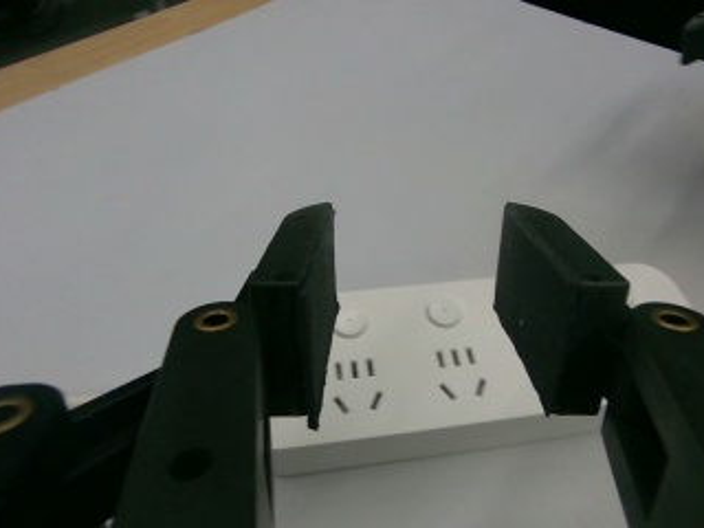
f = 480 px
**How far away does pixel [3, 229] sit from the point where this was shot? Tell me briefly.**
Around 0.291 m.

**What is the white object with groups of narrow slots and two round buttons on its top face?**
A power strip

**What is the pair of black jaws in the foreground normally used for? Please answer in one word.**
Gripping

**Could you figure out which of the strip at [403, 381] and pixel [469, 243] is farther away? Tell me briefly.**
Pixel [469, 243].

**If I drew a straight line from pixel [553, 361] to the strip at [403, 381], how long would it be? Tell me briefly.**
~0.115 m

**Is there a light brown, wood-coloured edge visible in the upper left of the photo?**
Yes, a light brown, wood-coloured edge is visible in the upper left.

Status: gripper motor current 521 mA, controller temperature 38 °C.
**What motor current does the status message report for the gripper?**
521 mA

